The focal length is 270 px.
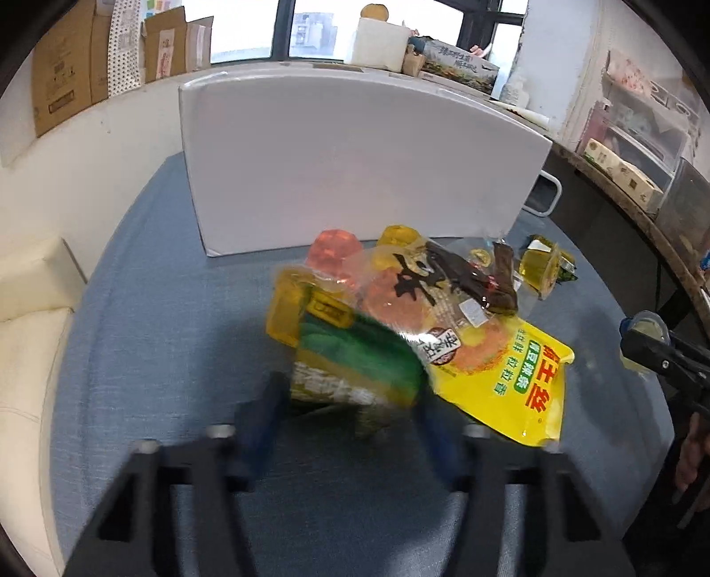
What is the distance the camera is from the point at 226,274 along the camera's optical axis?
0.544ft

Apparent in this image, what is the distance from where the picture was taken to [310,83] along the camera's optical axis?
0.103 meters

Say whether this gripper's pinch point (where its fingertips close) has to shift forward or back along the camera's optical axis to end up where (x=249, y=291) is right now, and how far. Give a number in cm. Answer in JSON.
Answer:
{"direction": "forward", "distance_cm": 2.9}

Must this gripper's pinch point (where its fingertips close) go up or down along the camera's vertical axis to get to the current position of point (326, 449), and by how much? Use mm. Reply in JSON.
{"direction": "down", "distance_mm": 29}

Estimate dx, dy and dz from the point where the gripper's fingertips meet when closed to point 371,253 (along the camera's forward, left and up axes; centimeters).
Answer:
(1.4, -1.2, 6.4)

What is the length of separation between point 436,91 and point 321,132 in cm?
28.5

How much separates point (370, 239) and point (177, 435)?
18.3 centimetres

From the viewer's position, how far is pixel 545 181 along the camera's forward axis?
27.8 cm

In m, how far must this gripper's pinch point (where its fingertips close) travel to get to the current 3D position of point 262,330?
0.054

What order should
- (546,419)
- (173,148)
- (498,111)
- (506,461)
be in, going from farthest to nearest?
1. (498,111)
2. (173,148)
3. (546,419)
4. (506,461)

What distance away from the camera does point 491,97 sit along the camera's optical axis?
0.641m

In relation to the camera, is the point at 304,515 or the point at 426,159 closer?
the point at 304,515

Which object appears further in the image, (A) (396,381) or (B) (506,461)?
(A) (396,381)

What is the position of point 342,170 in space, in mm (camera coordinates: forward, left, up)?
(152, 4, 83)

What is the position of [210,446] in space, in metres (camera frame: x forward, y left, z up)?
(0.067, 0.042, -0.042)

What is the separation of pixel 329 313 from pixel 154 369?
102mm

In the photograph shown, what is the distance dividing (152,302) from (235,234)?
0.235ft

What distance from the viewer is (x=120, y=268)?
0.155 meters

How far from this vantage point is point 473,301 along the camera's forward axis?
13.6 centimetres

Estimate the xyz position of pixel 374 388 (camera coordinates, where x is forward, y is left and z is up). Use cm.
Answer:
(9.8, -0.9, -3.0)

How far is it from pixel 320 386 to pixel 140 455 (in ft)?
0.229

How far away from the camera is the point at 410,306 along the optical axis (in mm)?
126

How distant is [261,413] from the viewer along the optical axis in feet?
0.281

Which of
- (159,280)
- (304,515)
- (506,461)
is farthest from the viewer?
(159,280)

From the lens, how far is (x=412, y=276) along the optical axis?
133 millimetres

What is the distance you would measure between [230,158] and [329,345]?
0.115m

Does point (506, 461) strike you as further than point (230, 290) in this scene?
No
